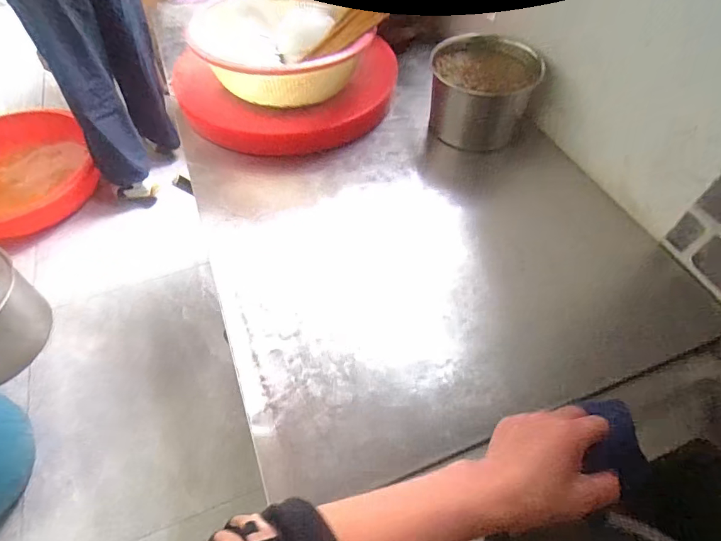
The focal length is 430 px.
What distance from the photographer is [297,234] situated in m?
0.65

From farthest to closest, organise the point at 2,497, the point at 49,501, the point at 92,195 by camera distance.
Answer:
the point at 92,195 → the point at 49,501 → the point at 2,497

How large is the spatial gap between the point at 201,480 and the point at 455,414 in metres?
0.93

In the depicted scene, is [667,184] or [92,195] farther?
[92,195]

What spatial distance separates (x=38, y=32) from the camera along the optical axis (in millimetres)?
1301

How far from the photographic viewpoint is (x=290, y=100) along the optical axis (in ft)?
2.28

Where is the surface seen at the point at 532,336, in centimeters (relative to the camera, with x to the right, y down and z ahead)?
(21.9, 8.4, 55.3)

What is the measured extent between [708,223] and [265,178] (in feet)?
2.07

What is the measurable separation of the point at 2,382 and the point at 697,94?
170.4 cm

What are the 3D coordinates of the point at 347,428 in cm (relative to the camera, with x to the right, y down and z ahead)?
(-1.4, 17.2, 47.2)

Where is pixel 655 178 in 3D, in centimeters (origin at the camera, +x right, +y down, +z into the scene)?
(40.3, -12.6, 59.4)

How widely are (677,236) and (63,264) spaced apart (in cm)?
175.1

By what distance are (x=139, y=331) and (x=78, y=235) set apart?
0.53 meters

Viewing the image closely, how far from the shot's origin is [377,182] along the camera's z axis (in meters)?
0.70

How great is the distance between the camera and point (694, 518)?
53.4 centimetres

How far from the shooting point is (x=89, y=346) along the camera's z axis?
1357 mm

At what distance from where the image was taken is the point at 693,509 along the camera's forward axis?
0.53 meters

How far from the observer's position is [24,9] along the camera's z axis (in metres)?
1.25

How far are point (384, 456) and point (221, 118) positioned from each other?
0.57 metres

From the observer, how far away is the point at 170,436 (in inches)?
47.28

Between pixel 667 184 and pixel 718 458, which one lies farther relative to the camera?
pixel 667 184

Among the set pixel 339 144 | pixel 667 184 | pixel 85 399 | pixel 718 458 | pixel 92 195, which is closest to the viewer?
pixel 718 458

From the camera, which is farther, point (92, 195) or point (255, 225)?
point (92, 195)
